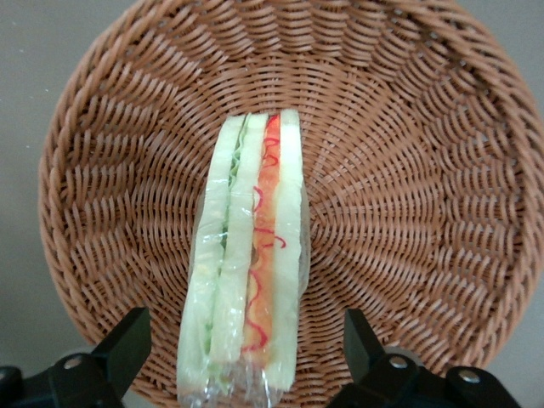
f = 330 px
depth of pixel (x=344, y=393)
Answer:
Estimated at 8.4 centimeters.
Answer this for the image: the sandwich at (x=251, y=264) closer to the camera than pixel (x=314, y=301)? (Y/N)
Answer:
Y.
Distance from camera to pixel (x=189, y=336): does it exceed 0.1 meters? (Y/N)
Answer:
Y.
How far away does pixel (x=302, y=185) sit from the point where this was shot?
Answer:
Maybe 17.3 centimeters.
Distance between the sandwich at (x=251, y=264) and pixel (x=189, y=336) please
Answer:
About 3.9 centimeters apart.
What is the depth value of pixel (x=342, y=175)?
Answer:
It's 22.2 centimeters away.
